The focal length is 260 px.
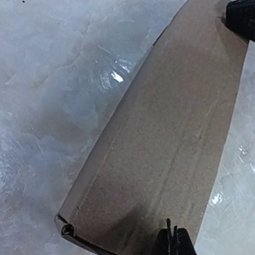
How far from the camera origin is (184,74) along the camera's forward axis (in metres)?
0.128

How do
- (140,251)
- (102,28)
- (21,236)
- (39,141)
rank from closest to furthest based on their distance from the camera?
(140,251), (21,236), (39,141), (102,28)

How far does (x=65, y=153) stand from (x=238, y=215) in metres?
0.166

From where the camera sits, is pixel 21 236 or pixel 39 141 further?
pixel 39 141

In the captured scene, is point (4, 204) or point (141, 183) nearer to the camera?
point (141, 183)

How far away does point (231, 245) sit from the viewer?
21.3 centimetres

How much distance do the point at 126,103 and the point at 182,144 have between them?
0.032 metres

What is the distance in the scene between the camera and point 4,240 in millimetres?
160

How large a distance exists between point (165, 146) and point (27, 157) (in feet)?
0.371

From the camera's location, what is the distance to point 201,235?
0.207m

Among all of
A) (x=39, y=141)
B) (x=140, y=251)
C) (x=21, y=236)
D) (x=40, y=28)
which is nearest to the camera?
(x=140, y=251)

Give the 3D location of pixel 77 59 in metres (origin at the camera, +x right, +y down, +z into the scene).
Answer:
(-0.043, -0.056, 0.215)

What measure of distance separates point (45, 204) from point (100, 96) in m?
0.096

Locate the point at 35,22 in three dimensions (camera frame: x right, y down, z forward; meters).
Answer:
(-0.084, -0.091, 0.210)

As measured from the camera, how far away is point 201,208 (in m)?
0.109

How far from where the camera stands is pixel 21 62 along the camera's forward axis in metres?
0.197

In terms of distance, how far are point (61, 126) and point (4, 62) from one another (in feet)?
0.230

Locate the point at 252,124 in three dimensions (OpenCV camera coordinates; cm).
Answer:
(13.5, -0.2, 26.1)

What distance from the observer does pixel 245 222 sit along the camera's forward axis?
224 mm

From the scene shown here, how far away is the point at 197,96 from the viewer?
127 millimetres

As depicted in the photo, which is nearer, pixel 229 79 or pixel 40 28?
pixel 229 79

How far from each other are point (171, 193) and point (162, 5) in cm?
22.7

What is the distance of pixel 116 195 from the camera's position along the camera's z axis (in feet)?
0.333
